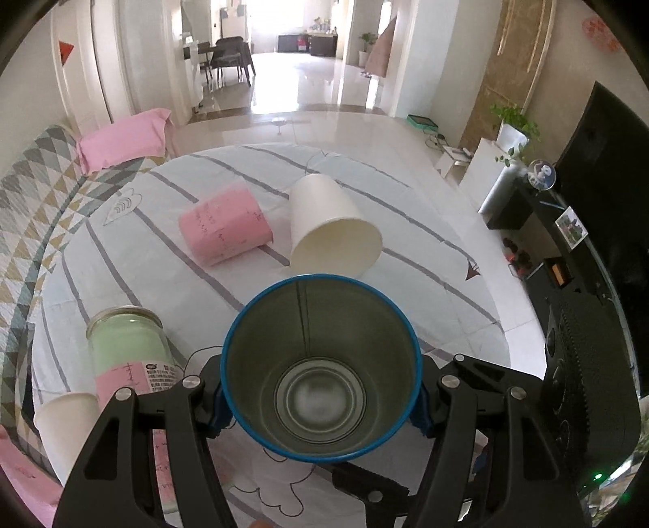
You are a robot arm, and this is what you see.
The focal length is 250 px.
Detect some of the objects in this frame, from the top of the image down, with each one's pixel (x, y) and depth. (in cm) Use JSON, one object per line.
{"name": "green box", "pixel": [420, 122], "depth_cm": 214.7}
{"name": "white cabinet", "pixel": [483, 171], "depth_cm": 128.6}
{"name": "pink paper packet", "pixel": [231, 223], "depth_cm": 18.7}
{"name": "white paper cup", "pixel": [329, 234], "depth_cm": 17.4}
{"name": "pink green can", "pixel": [128, 346], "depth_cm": 11.5}

